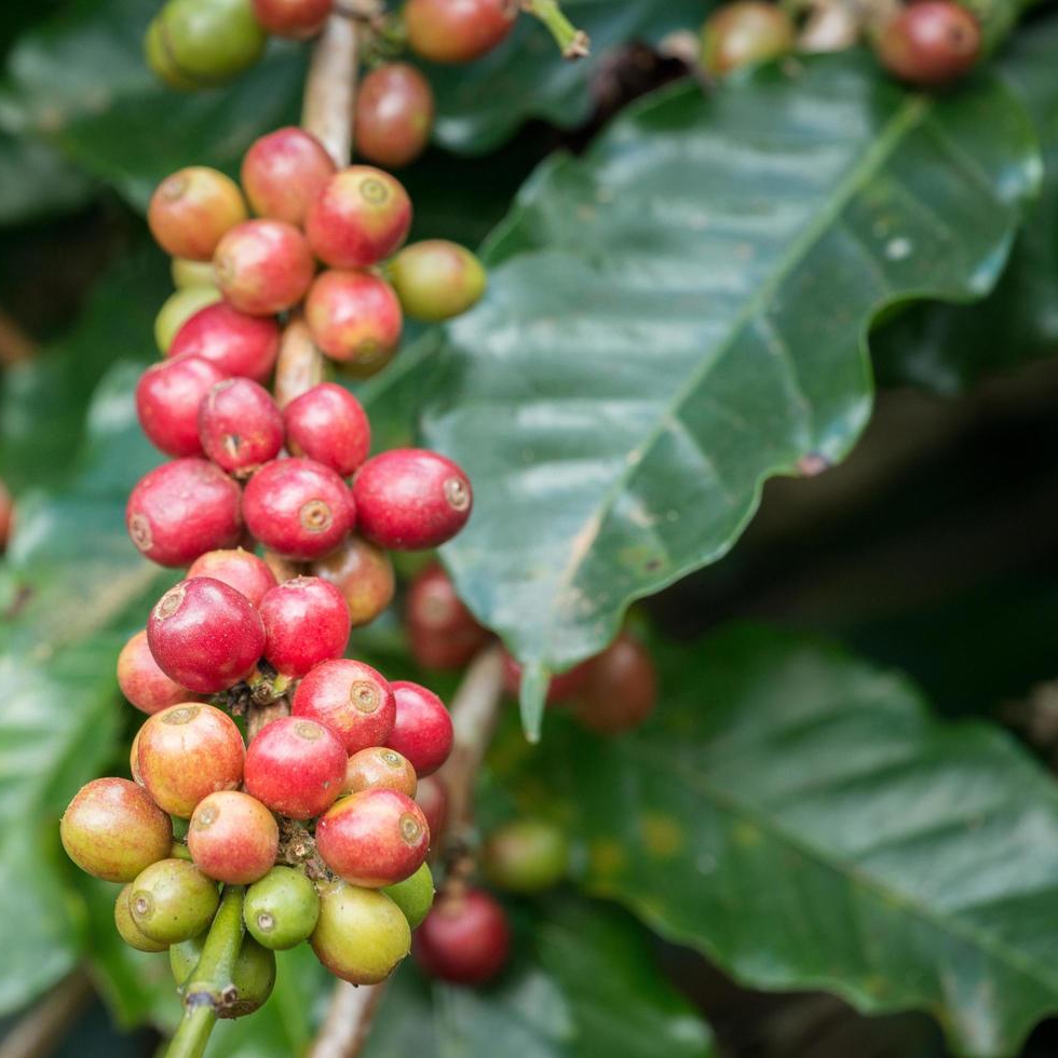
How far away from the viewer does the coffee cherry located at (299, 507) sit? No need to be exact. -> 263 mm
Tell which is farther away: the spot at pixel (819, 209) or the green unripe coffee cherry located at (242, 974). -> the spot at pixel (819, 209)
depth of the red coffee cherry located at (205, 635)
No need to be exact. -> 244 mm
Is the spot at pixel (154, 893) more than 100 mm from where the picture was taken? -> yes
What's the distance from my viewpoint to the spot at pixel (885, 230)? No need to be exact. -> 351 mm
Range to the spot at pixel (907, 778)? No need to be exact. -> 390 mm
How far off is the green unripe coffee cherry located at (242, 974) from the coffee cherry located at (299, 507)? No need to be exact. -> 57 mm
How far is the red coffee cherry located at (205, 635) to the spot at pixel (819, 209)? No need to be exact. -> 160 mm
